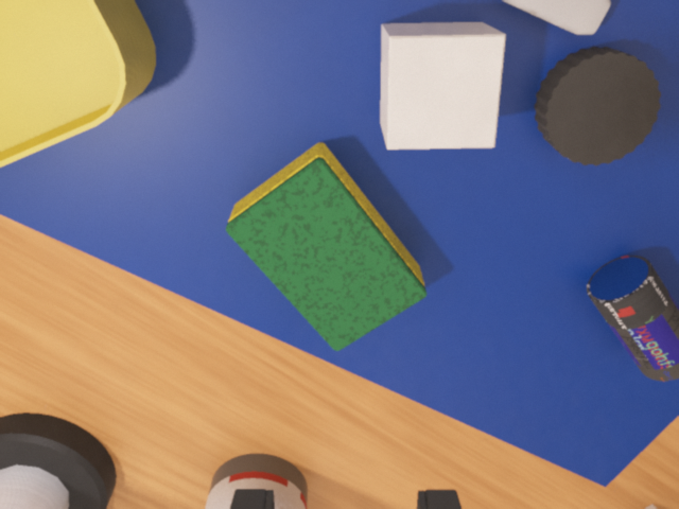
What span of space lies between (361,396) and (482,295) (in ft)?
0.306

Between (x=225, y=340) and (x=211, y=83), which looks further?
(x=225, y=340)

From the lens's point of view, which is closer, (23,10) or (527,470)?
(23,10)

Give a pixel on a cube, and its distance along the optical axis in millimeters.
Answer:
[440,85], 241 millimeters

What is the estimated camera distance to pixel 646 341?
12.21 inches

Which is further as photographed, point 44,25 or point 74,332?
point 74,332

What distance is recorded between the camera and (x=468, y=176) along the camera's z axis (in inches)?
11.98

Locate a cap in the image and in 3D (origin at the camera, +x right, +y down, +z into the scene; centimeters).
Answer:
(597, 105), at (11.3, -6.5, 27.2)

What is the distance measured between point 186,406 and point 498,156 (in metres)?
0.226

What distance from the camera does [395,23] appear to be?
271mm

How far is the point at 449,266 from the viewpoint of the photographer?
0.326 metres

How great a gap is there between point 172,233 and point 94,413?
0.131m

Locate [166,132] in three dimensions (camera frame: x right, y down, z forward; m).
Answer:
(-0.082, -0.058, 0.293)

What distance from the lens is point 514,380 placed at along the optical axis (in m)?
0.359

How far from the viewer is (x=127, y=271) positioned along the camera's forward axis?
0.326 m

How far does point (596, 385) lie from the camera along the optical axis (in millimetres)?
362

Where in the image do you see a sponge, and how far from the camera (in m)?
(327,248), 0.288 m

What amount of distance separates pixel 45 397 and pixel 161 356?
7.7 cm

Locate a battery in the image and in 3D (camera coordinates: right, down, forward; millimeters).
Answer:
(639, 314), at (145, 29, 302)

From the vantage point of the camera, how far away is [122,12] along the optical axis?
0.249 m

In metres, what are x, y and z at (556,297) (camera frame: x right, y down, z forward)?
(0.117, 0.023, 0.335)
